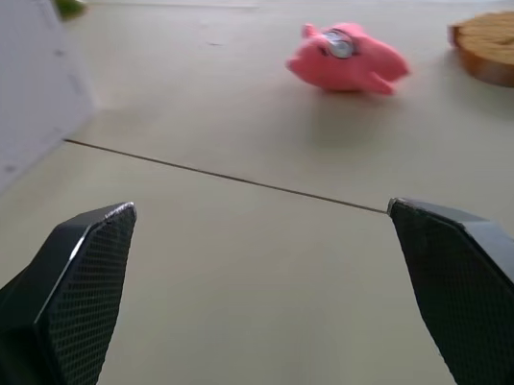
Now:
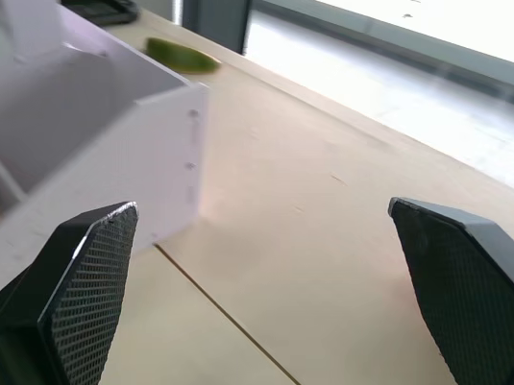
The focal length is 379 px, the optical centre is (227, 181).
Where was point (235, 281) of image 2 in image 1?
[143, 136]
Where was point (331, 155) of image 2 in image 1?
[206, 31]
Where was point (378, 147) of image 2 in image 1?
[246, 12]
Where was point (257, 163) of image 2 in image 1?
[141, 58]
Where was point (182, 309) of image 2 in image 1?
[102, 169]
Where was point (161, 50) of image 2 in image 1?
hidden
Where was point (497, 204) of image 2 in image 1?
[353, 14]
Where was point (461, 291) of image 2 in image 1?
on the gripper
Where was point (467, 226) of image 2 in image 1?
on the gripper
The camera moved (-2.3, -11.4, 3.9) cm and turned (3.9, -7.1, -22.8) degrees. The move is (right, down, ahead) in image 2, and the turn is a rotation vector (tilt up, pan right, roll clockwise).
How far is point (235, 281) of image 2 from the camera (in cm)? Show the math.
In image 1: (143, 136)
Lens distortion: small
With the camera's turn undone = (143, 136) rotated by (-3.9, 7.1, 22.8) degrees = (209, 143)
Disparity in y = 143 - 281 = -138 px
Pixels from centre = 143 - 181 = -38 px
Depth = (focal length · move down - pixels from centre · move ahead) / disparity = (379 · (-11.4) - (-38) · 3.9) / (-138) = (-4320.6 - (-148.2)) / (-138) = -4172.4 / (-138) = 30.2 cm
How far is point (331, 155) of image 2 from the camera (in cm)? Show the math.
In image 1: (206, 31)
Lens distortion: small
With the camera's turn undone = (206, 31) rotated by (-3.9, 7.1, 22.8) degrees = (306, 71)
Disparity in y = 71 - 155 = -84 px
Pixels from centre = 71 - 181 = -110 px
Depth = (focal length · move down - pixels from centre · move ahead) / disparity = (379 · (-11.4) - (-110) · 3.9) / (-84) = (-4320.6 - (-429)) / (-84) = -3891.6 / (-84) = 46.3 cm
